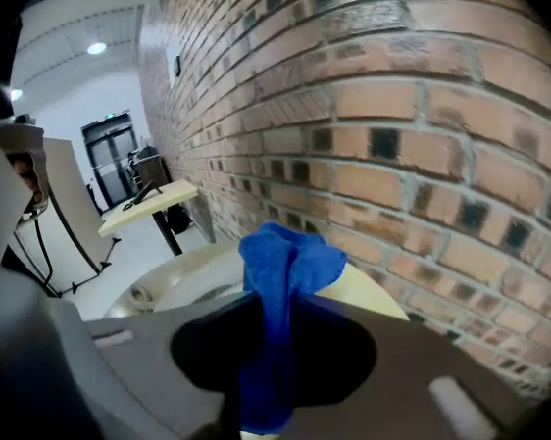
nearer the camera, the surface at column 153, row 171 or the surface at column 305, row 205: surface at column 305, row 205
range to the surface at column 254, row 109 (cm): 29.4
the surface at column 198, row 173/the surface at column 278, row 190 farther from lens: surface at column 198, row 173
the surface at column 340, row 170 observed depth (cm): 22.5
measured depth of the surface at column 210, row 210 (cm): 95.9
